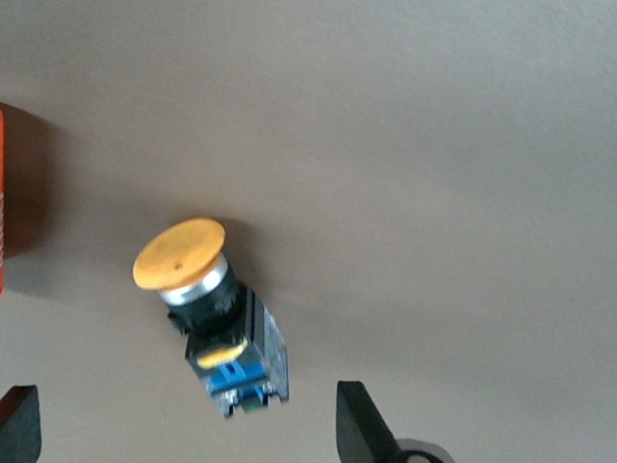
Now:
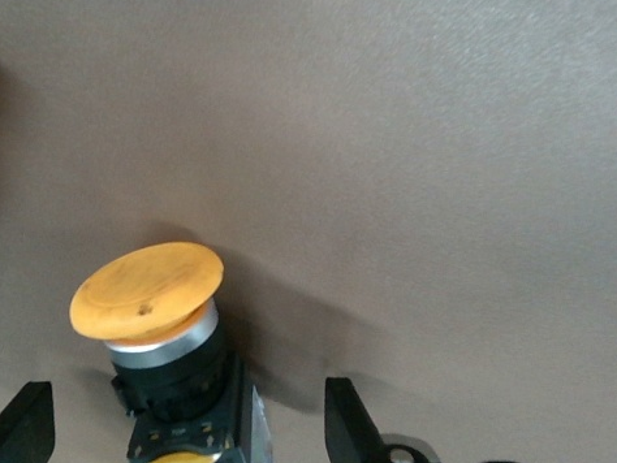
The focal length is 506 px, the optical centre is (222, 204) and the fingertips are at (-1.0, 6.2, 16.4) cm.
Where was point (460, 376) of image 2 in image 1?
[408, 279]
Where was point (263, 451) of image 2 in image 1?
[276, 348]
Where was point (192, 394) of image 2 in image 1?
[219, 314]
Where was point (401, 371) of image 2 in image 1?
[365, 281]
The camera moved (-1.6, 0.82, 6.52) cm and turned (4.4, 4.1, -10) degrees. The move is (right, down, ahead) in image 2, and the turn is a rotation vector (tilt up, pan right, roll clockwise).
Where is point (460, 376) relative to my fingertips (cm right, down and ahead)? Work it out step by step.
Match in image 1: (408, 279)
Lens distortion: small
With the camera's turn undone = (408, 279) rotated by (-4.4, -4.1, 10) degrees = (352, 345)
Disparity in x = 352 - 460 = -108 px
Pixels from centre = 352 - 222 = 130 px
Depth = (focal length * move right - pixels from centre * move ahead) / disparity = (506 * (-1.6) - 130 * 6.52) / (-108) = (-809.6 - 847.6) / (-108) = -1657.2 / (-108) = 15.3 cm
Right of the camera = (x - centre x) * depth / focal length = (460 - 222) * 15.3 / 506 = 7.2 cm
Down from the camera = (y - centre y) * depth / focal length = (376 - 204) * 15.3 / 506 = 5.2 cm
From the fingertips = (right, down, depth) - fingertips = (7.2, 5.2, 15.3) - (-1.0, 6.2, 16.4) = (8.2, -1.0, -1.1) cm
Between the fingers? no
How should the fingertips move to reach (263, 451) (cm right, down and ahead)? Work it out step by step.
Match in image 1: (276, 348)
Lens distortion: small
With the camera's turn undone = (276, 348) rotated by (-4.4, -4.1, 10) degrees = (211, 395)
Disparity in y = 395 - 451 = -56 px
Pixels from centre = 395 - 204 = 191 px
Depth = (focal length * move down - pixels from centre * move ahead) / disparity = (506 * 0.82 - 191 * 6.52) / (-56) = (414.92 - 1245.32) / (-56) = -830.4 / (-56) = 14.8 cm
Right of the camera = (x - centre x) * depth / focal length = (263 - 222) * 14.8 / 506 = 1.2 cm
Down from the camera = (y - centre y) * depth / focal length = (451 - 204) * 14.8 / 506 = 7.2 cm
From the fingertips = (right, down, depth) - fingertips = (1.2, 7.2, 14.8) - (-1.0, 6.2, 16.4) = (2.2, 1.0, -1.6) cm
Between the fingers? maybe
